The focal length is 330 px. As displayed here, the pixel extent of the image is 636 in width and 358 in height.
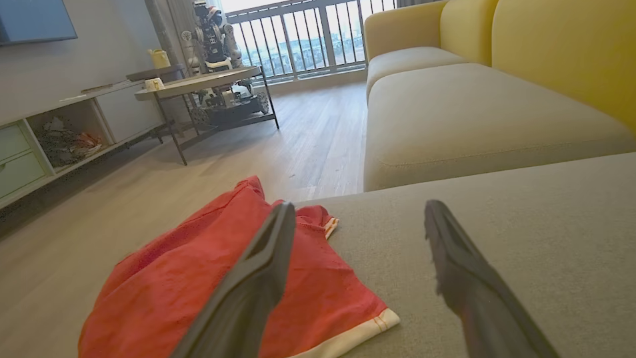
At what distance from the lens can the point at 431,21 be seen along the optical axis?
2559mm

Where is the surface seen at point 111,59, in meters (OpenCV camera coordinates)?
(-1.691, -0.983, 2.868)

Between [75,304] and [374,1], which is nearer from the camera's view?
[75,304]

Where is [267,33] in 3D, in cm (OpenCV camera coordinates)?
(-59.5, -173.8, 399.2)

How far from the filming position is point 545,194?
36.4 cm

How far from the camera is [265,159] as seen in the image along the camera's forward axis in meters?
1.919

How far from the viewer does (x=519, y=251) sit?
29.0 cm

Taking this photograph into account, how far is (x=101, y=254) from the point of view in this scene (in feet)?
4.400

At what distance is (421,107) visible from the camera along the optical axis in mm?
903

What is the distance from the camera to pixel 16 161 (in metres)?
1.758

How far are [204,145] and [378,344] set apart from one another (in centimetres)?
244.0

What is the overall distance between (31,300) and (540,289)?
1.507m

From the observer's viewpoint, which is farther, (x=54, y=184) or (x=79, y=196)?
(x=54, y=184)

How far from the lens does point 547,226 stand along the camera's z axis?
31.0 centimetres

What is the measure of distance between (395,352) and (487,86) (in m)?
0.995

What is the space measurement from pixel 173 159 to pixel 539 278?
7.825ft

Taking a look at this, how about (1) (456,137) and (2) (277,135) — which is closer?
(1) (456,137)
